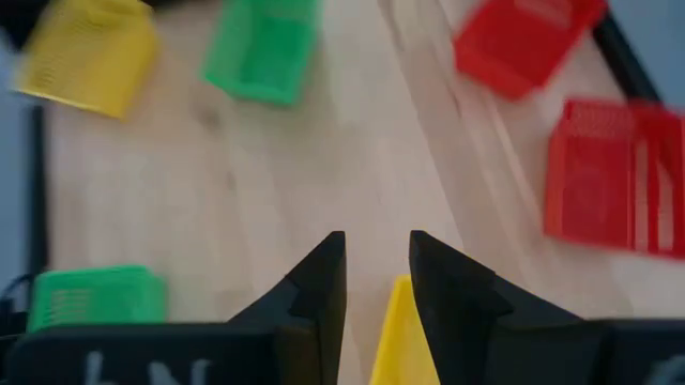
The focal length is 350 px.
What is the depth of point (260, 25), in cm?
47.1
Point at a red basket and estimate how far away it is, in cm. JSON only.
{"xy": [614, 204], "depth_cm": 38.2}
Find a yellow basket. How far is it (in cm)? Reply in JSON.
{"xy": [402, 367], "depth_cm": 35.5}
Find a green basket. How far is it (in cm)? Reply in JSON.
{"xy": [110, 294], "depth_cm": 39.6}
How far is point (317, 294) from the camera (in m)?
0.068
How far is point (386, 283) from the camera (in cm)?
37.9
